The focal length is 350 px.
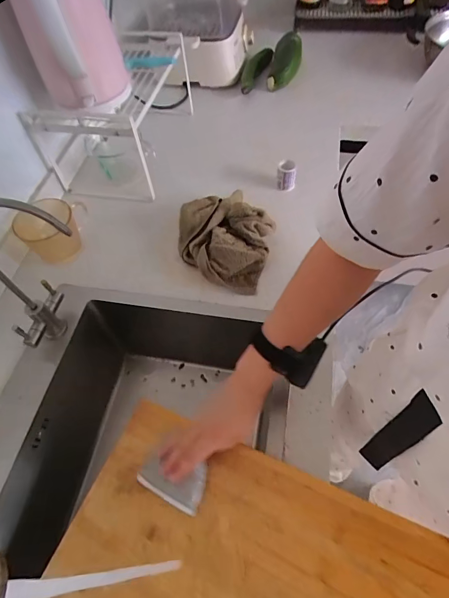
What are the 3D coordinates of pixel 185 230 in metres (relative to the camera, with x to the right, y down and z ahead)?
(-0.070, -0.122, 0.624)

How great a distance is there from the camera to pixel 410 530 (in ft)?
1.167

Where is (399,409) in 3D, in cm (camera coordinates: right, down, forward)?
(19.1, 12.1, 38.1)

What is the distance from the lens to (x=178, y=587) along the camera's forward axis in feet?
1.279

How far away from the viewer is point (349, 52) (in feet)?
3.090

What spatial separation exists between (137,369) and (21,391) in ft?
0.782

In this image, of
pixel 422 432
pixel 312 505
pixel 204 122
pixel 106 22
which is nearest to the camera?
pixel 422 432

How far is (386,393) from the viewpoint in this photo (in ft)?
1.322

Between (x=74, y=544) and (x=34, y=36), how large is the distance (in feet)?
2.396

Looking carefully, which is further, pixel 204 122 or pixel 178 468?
pixel 204 122

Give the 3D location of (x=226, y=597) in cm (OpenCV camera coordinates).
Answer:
(0.2, 32.1, 37.4)

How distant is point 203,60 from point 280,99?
215 mm

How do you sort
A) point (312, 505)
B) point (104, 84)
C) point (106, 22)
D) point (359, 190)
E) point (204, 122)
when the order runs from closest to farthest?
point (359, 190) < point (312, 505) < point (106, 22) < point (104, 84) < point (204, 122)

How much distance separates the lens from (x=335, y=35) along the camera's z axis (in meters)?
0.921

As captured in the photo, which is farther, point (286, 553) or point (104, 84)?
point (104, 84)

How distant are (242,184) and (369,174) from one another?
20.75 inches

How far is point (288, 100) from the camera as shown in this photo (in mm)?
913

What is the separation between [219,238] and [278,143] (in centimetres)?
35.6

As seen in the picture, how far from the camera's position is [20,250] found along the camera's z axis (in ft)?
2.061

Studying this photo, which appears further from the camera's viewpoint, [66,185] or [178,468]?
[66,185]

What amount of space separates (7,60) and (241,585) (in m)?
0.842

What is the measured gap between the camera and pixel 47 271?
0.655 m

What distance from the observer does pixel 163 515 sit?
1.428ft
